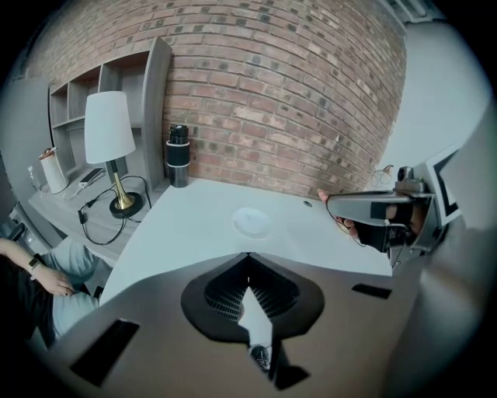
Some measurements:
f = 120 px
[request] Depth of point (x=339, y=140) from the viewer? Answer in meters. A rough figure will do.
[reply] 0.51 m
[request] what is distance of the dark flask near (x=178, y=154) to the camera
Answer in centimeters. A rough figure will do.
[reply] 39 cm
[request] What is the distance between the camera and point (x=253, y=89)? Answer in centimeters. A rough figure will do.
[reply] 37 cm
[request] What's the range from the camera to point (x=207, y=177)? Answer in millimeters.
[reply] 582 mm
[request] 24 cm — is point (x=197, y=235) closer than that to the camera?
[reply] no
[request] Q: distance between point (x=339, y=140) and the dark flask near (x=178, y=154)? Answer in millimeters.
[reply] 783 mm
